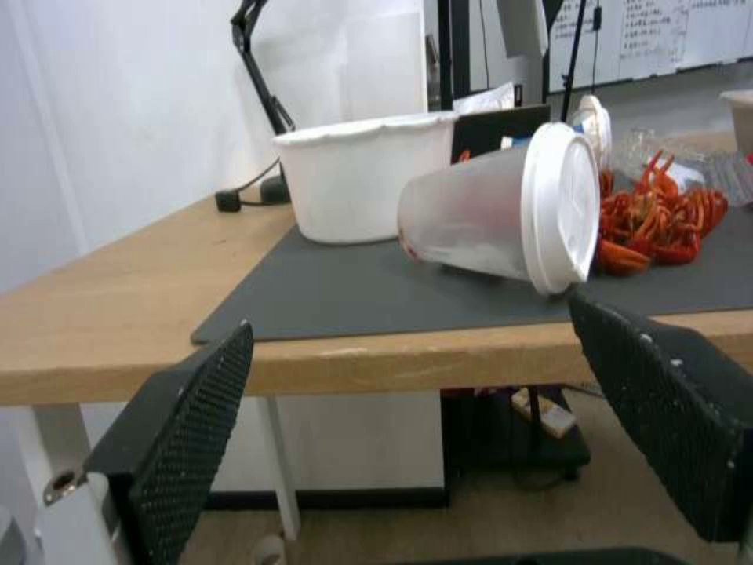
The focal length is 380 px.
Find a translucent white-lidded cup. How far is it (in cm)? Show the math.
Location: (487, 220)
Edge pixels: (429, 174), (599, 222)
Size in the image = √((599 − 429)² + (222 − 174)²) = 177 px
Actual size ≈ 13.2 cm
Depth = focal length × actual size ÷ size in the image = 380 × 13.2 ÷ 177 = 28.3 cm
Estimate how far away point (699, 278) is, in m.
0.27
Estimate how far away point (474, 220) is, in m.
0.28
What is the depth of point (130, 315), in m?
0.34
